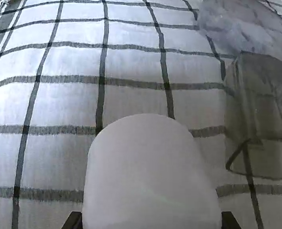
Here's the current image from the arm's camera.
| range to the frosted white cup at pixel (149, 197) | 8.3cm |
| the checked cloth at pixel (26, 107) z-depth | 19.7cm |
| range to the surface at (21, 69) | 22.3cm |
